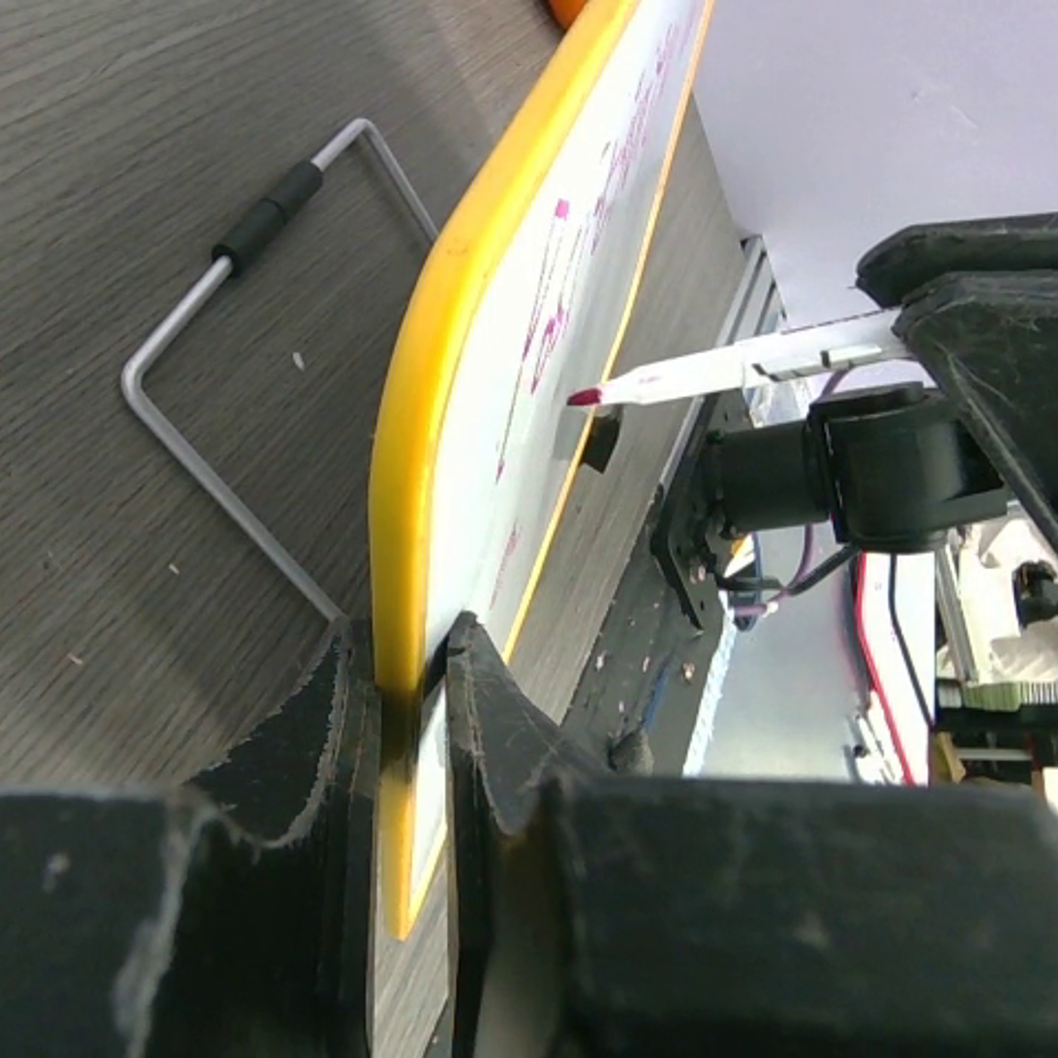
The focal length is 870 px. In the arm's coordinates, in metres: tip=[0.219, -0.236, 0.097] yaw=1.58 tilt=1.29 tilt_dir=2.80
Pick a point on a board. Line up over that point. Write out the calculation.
Board: pixel (486, 331)
Spot straight below the gripper: (122, 669)
Error right in the image: about -0.046 m (measured parallel to the ground, though from here the point appears right of the landing spot)
Error up in the image: about 0.023 m
Image right, in the arm's axes = (cos(yaw), sin(yaw)) = (cos(1.58), sin(1.58)) = (-0.009, 1.000)
Image up, in the arm's axes = (-sin(yaw), cos(yaw)) = (-1.000, -0.009)
Move = error right * image right + error up * image up = -0.046 * (-0.009, 1.000) + 0.023 * (-1.000, -0.009) = (-0.023, -0.046) m
New position = tip + move = (0.219, -0.236) + (-0.023, -0.046) = (0.196, -0.282) m
Length of the move = sqrt((-0.023)^2 + (-0.046)^2) = 0.051 m
Already lined up (within 0.02 m)? 0.051 >= 0.02, so no
